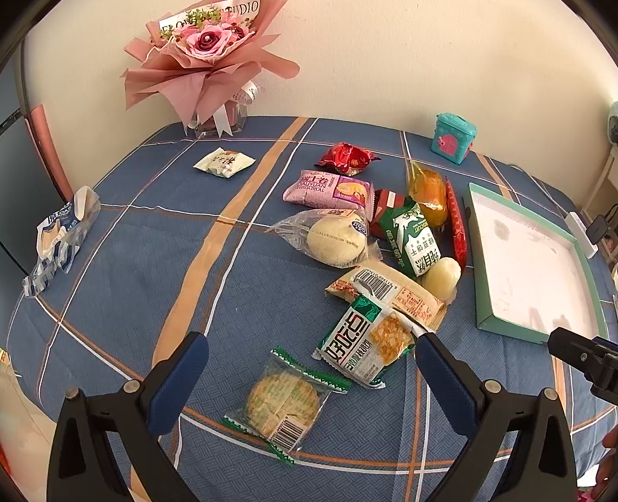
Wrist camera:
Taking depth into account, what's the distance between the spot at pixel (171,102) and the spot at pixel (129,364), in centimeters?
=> About 37 centimeters, straight-line.
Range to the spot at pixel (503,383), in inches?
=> Looks like 6 inches.
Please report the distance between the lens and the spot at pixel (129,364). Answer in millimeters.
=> 168 millimeters from the camera.
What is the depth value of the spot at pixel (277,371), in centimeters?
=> Close to 16 centimeters.
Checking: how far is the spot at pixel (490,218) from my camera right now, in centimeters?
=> It's roughly 30 centimeters from the lens.
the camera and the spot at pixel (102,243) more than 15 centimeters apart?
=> Yes.
